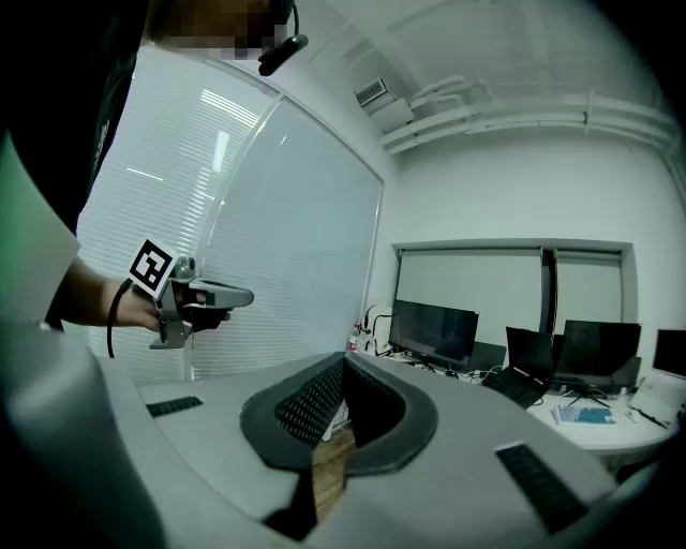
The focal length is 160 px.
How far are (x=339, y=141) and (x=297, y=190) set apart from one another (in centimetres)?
65.4

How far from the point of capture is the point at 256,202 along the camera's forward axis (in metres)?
0.753

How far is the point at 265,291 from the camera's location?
0.811 metres

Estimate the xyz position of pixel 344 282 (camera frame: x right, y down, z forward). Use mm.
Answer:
(4, 77, 1223)

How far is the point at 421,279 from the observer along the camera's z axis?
148.6 centimetres

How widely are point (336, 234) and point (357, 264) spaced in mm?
319

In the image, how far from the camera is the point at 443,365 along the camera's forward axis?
3.279 feet

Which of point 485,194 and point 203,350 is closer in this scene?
point 203,350

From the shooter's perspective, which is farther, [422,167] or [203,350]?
[422,167]

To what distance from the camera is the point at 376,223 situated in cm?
148.8

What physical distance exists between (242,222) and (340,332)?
0.992 metres

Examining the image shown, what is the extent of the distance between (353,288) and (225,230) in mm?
962

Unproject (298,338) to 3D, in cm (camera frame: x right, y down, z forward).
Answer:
(-28.5, 41.3, 95.3)

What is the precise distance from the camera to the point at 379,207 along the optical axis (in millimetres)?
1513

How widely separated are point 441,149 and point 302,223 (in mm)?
1820

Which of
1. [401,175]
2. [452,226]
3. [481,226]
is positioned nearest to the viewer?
[481,226]

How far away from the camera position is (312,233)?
39.67 inches

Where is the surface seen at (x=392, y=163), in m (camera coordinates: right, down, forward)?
(0.586, -1.309, 1.689)

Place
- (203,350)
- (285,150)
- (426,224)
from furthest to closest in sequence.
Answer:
1. (426,224)
2. (285,150)
3. (203,350)

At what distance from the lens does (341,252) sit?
1.194 meters

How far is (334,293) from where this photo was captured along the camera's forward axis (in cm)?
115.8

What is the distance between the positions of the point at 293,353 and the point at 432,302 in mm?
1227

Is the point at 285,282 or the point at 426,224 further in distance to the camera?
the point at 426,224
